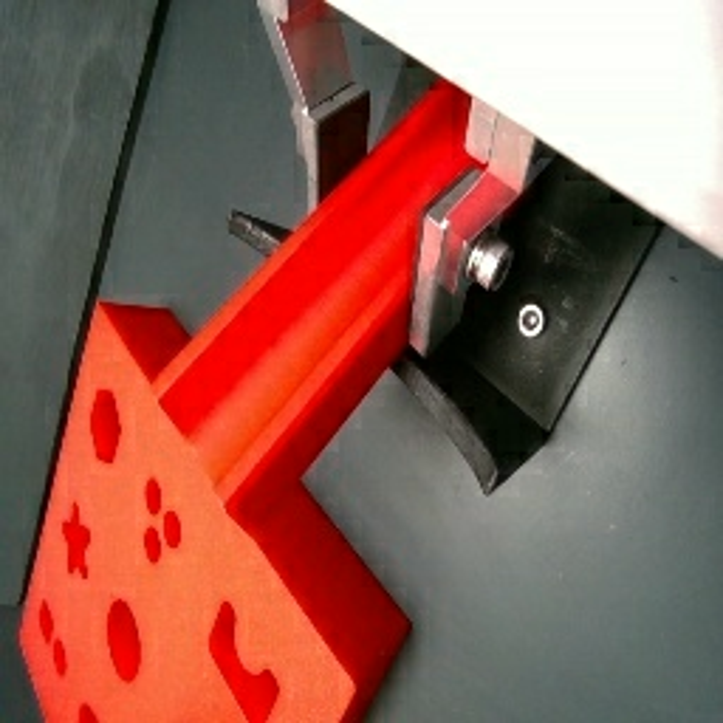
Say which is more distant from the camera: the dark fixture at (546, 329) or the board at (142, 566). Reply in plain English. Between the dark fixture at (546, 329) and the board at (142, 566), the greater distance from the camera belongs to the board.
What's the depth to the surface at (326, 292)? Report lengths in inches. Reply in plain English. The surface at (326, 292) is at a depth of 5.0 in.
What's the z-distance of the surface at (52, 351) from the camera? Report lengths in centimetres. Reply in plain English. Looking through the camera, the surface at (52, 351) is about 37.4 cm away.
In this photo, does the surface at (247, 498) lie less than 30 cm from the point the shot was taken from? yes
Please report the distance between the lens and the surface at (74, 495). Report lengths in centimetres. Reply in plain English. The distance from the camera to the surface at (74, 495) is 29.0 cm.
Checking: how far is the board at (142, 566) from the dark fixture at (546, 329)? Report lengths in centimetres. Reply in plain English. The straight-line distance between the board at (142, 566) and the dark fixture at (546, 329) is 22.8 cm.
